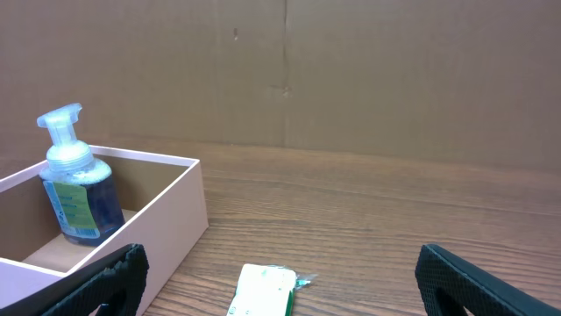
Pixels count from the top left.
How far away does the surface at (x=460, y=226) sit from the point where this was shot in meters? Answer: About 0.405 m
Depth estimate for the surface at (x=483, y=167), please. (Unit: meters) Answer: About 0.570 m
How far is the surface at (x=491, y=219) from me, looking through this camera in meters? Answer: About 0.418 m
Which of the surface at (x=409, y=182) or the surface at (x=124, y=294) is the shorter distance from the camera? Answer: The surface at (x=124, y=294)
From the camera's point of view, which is nearer: the surface at (x=308, y=46) or the surface at (x=102, y=192)? Answer: The surface at (x=102, y=192)
Tell me the distance between the surface at (x=460, y=226) and the surface at (x=409, y=182). (Unit: meters) Answer: About 0.126 m
The surface at (x=491, y=219) to the surface at (x=308, y=46), how far in meters? Answer: About 0.419 m
